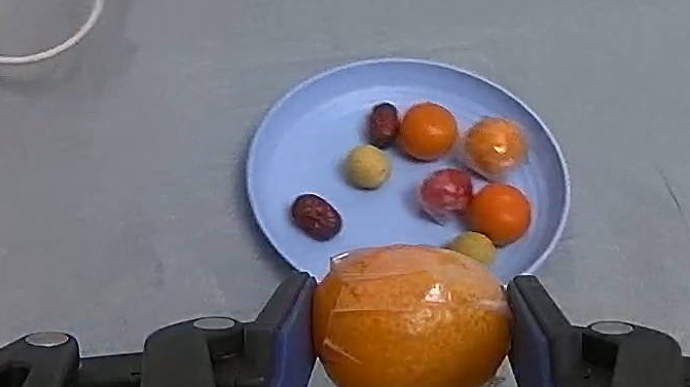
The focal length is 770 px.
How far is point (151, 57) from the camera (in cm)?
50.8
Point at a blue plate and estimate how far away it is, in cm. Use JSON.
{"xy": [298, 147], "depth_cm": 48.3}
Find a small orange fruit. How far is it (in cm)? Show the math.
Position in the image: (493, 147)
Endpoints: (470, 165), (518, 127)
Size in pixels = sqrt((518 - 470)^2 + (165 - 127)^2) = 61 px
True size ≈ 3.9 cm
Distance from the camera = focal length * true size / size in pixels = 770 * 3.9 / 61 = 49.2 cm
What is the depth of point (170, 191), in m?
0.43
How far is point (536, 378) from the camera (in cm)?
10.7
